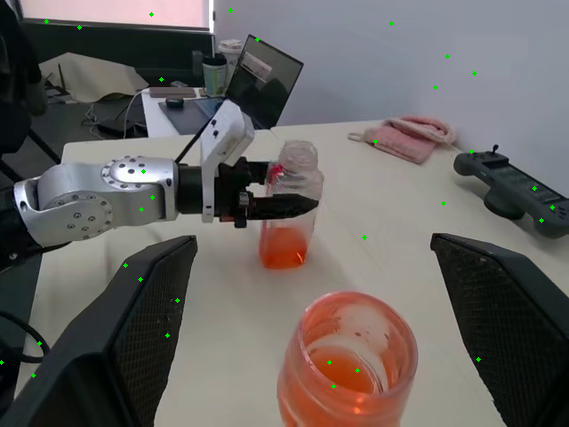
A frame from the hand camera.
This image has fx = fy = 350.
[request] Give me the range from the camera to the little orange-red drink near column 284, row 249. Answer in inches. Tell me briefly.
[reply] Roughly 16.5 in from the viewpoint.
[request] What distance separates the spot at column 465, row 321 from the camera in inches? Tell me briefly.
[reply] The depth is 3.4 in.
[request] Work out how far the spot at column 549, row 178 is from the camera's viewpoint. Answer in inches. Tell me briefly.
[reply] Depth: 24.3 in.
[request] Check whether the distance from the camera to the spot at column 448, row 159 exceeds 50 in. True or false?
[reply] false
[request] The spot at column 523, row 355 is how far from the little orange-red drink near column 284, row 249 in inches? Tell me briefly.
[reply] I'd say 14.0 in.
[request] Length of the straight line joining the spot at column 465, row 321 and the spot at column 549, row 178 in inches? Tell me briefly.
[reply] Best guess: 27.2 in.
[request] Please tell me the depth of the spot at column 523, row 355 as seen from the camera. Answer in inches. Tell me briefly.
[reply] It's about 2.6 in away.
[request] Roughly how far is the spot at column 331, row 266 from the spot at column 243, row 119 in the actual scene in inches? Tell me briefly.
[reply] It comes to 8.6 in.
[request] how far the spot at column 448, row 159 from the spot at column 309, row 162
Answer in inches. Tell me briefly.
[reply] They're about 19.8 in apart.
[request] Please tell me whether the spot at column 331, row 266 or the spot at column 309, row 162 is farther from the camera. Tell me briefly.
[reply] The farther one is the spot at column 331, row 266.
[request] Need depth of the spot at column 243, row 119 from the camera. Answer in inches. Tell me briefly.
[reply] 12.8 in from the camera.
